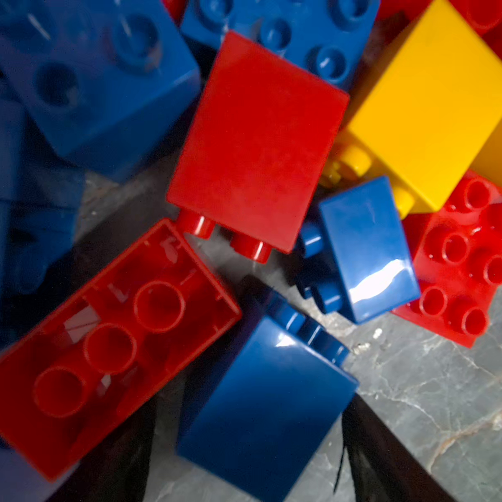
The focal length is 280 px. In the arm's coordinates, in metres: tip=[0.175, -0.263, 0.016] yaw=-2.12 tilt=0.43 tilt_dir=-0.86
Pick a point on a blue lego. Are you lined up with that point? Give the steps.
Blue lego: at (269, 391)
Spot straight below the gripper: (248, 407)
Offset right in the picture ~ 0.002 m
Offset up in the picture ~ 0.019 m
Picture right, in the arm's axes = (cos(yaw), sin(yaw)) = (cos(-2.12), sin(-2.12)) = (-0.522, -0.853)
Picture up, in the arm's axes = (-sin(yaw), cos(yaw)) = (0.853, -0.522)
Move = offset right * picture right + offset up * picture up = 0.002 * (-0.522, -0.853) + 0.019 * (0.853, -0.522) = (0.015, -0.012) m
New position = tip + move = (0.175, -0.263) + (0.015, -0.012) = (0.190, -0.275) m
Distance to move = sqrt(0.015**2 + (-0.012)**2) = 0.019 m
Lined up (within 0.02 m)? 0.019 < 0.02, so yes
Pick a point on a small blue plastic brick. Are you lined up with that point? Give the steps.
Small blue plastic brick: at (356, 276)
Spot straight below the gripper: (248, 407)
Offset right in the picture ~ 0.024 m
Offset up in the picture ~ 0.045 m
Picture right, in the arm's axes = (cos(yaw), sin(yaw)) = (cos(-2.12), sin(-2.12)) = (-0.522, -0.853)
Picture up, in the arm's axes = (-sin(yaw), cos(yaw)) = (0.853, -0.522)
Move = offset right * picture right + offset up * picture up = 0.024 * (-0.522, -0.853) + 0.045 * (0.853, -0.522) = (0.026, -0.044) m
New position = tip + move = (0.175, -0.263) + (0.026, -0.044) = (0.201, -0.307) m
Distance to move = sqrt(0.026**2 + (-0.044)**2) = 0.051 m
Lined up (within 0.02 m)? 0.051 >= 0.02, so no
